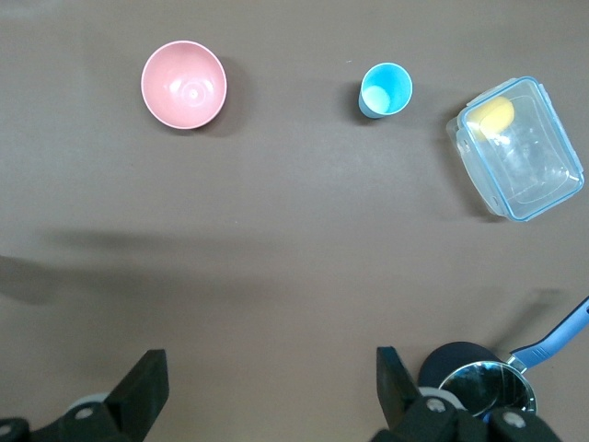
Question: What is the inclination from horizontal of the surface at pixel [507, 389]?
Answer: 19°

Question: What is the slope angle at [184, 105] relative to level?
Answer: 10°

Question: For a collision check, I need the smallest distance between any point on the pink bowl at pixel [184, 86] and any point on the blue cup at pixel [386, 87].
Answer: 21.0 centimeters

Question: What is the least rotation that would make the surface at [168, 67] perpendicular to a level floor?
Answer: 51°

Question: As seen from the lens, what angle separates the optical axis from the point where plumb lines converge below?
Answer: 6°

